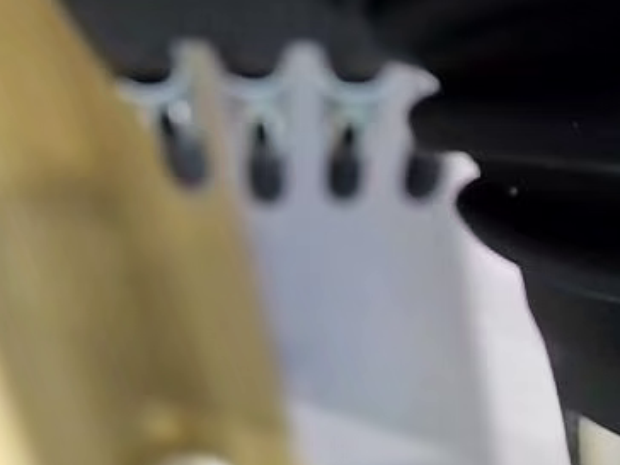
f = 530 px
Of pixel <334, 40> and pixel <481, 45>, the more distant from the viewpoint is pixel <334, 40>.
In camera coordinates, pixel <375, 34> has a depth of 75 mm.
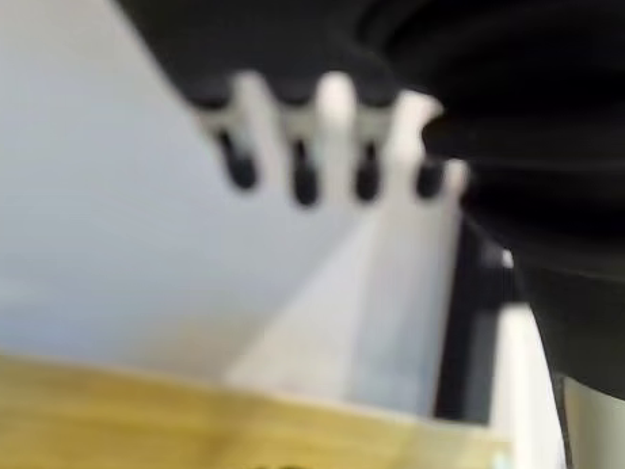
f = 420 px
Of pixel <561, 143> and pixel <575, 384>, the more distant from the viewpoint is pixel <575, 384>.
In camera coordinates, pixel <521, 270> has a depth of 82 mm.
